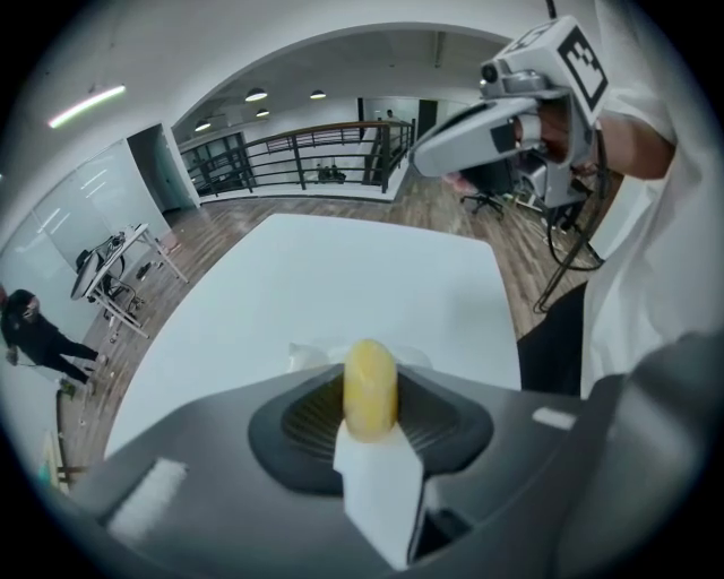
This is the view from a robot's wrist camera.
Prompt: Assess if the spot at <234, 327> is at a larger distance from the camera than the spot at <321, 149>.
Response: No.

Prompt: Work out whether the spot at <222, 377> or the spot at <320, 138> is the more distant one.
Response: The spot at <320, 138>.

Prompt: how far away is the spot at <206, 293> from the spot at <320, 138>
I need it in cm. No need to be exact. Say it as you would aloud.
Response: Four hundred thirty-eight centimetres.

Prompt: Could you check which is nearer to the camera, the spot at <238, 368> or the spot at <206, 293>?
Response: The spot at <238, 368>.

Prompt: How far does the camera sit from the spot at <252, 334>, in cm? No need to be exact. Say it as you would aloud.
Response: Twenty-one centimetres.

Prompt: Find the real distance, not the image one, between the spot at <238, 368> and the spot at <321, 149>. I need it in cm. No need to be exact. Say it as you would aloud.
Response: Four hundred one centimetres.

Prompt: Using depth, how far is the spot at <252, 334> from the spot at <222, 377>, in cm? No need to be exact. Say it as you would aloud.
Response: Seven centimetres.

